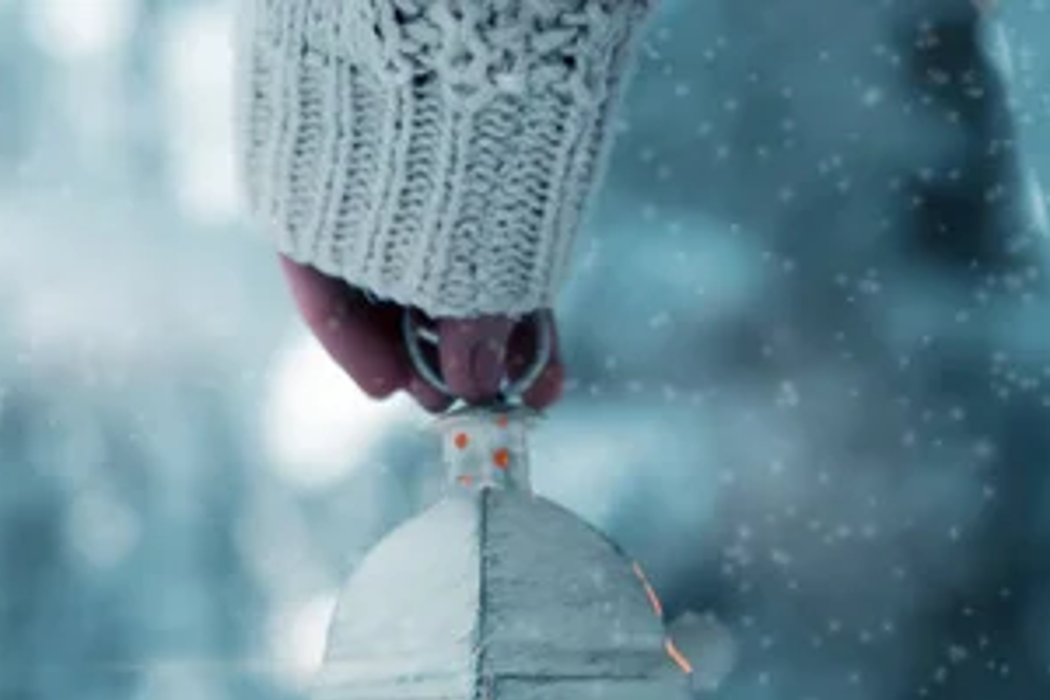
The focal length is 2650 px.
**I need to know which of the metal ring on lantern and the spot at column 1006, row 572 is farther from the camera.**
Looks like the spot at column 1006, row 572.

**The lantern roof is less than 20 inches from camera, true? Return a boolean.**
False

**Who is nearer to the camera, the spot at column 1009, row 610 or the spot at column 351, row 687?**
The spot at column 351, row 687 is the nearer one.

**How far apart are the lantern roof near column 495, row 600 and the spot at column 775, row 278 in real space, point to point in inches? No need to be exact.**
They're about 14 inches apart.

